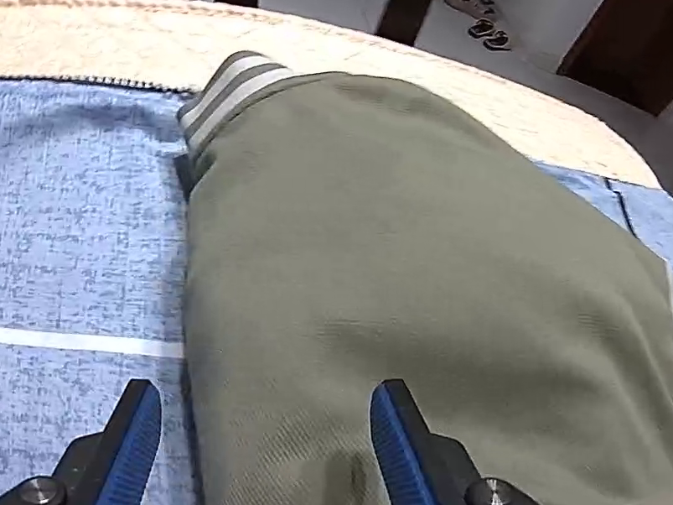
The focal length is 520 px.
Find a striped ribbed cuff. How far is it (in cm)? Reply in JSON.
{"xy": [249, 73], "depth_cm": 23.1}
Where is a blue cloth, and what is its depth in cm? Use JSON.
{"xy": [49, 216], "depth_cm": 23.5}
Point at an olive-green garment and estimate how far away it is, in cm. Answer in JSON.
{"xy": [364, 236], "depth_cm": 16.9}
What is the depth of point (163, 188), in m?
0.257
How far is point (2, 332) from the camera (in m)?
0.201
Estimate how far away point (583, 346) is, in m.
0.153
